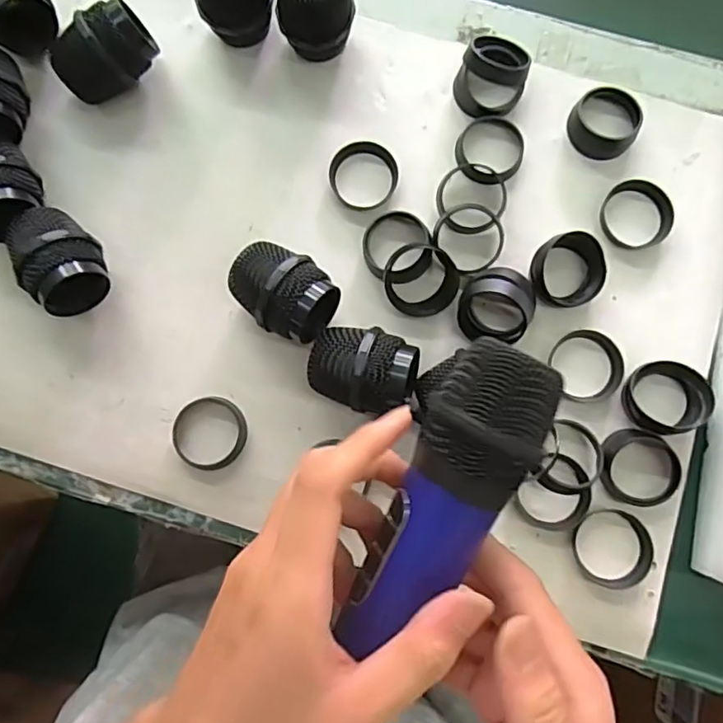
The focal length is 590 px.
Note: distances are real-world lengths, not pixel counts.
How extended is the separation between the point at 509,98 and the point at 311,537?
313mm

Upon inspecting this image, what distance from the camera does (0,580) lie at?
100.4cm

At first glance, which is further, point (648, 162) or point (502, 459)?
point (648, 162)

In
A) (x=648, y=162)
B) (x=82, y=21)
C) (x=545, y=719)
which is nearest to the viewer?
(x=545, y=719)

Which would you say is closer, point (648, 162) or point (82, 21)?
point (82, 21)

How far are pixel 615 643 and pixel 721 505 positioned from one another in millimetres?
100

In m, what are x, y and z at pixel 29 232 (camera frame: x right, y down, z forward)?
(-0.191, -0.075, 0.334)

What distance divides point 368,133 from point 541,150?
115mm

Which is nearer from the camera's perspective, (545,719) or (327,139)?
(545,719)

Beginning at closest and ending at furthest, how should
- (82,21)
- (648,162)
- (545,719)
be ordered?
(545,719), (82,21), (648,162)

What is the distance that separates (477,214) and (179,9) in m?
0.249

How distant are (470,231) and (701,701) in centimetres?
50.5

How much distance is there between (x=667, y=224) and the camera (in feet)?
1.227

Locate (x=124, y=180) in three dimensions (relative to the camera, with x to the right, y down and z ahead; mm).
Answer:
(-156, -119, 381)

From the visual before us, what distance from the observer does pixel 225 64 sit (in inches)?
15.38

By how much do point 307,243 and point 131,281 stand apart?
0.113 m

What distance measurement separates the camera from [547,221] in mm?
377

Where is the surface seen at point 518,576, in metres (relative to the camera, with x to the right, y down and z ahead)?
(0.064, 0.088, 0.247)

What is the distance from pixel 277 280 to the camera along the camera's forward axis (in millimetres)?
326

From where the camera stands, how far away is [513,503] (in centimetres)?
36.0

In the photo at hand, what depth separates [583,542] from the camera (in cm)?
35.6

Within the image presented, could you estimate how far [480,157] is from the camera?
376 millimetres

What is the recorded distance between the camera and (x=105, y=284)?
35.5 centimetres
